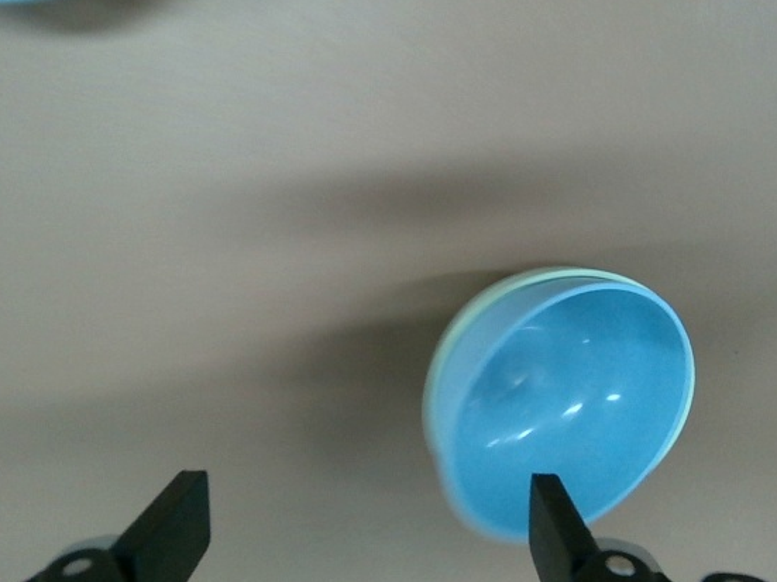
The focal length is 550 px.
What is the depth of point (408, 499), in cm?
35.0
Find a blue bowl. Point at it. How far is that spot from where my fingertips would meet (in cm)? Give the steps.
Where the fingertips would meet: pixel (372, 486), depth ≈ 16.4 cm
Blue bowl: pixel (560, 375), depth ≈ 31.3 cm
Forward = object depth − fingertip depth = 31.3 − 16.4 = 14.9 cm
Right of the fingertips ≈ 9.9 cm
Down from the fingertips ≈ -0.7 cm
Distance = √(forward² + right² + down²) = √(14.9² + 9.9² + (-0.7)²) = 17.9 cm
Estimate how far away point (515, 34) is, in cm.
27.2
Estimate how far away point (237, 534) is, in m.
0.347
